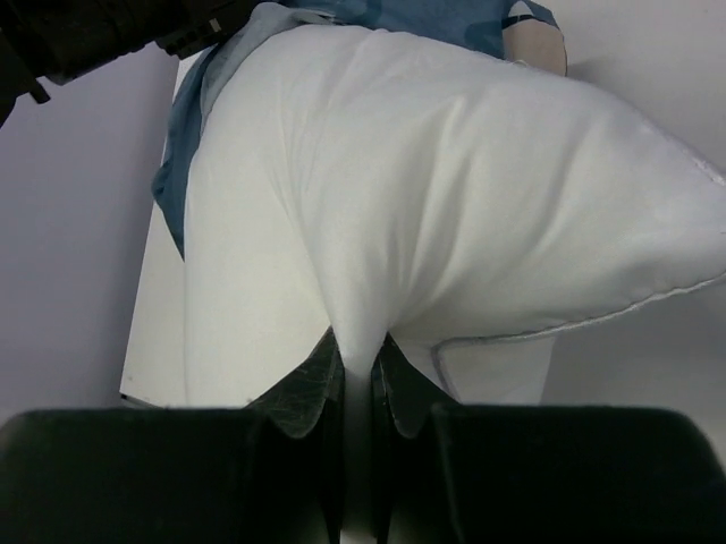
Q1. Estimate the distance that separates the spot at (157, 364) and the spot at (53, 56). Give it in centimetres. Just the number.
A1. 51.2

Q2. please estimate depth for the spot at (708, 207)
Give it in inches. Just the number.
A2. 6.2

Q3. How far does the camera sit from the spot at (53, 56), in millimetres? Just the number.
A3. 287

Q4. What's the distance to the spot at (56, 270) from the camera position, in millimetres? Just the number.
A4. 732

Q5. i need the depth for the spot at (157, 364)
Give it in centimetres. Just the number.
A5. 69.5

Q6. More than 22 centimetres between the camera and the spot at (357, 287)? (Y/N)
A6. N

